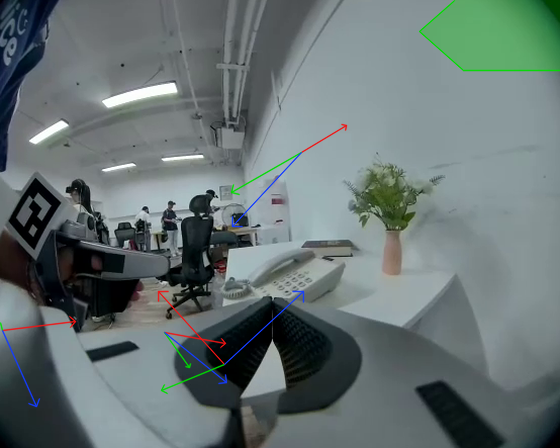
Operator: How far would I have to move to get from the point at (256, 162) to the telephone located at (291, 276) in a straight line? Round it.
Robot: about 3.1 m
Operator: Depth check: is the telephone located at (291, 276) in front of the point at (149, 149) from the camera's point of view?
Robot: yes
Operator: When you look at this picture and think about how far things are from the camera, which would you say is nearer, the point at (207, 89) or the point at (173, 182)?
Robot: the point at (207, 89)
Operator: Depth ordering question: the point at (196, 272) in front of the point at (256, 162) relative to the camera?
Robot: yes
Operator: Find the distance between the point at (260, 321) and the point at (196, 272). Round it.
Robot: about 1.6 m
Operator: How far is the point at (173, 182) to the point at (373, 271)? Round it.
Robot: about 5.9 m
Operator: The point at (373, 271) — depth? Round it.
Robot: about 0.4 m
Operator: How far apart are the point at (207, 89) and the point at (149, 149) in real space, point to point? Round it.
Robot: about 3.0 m
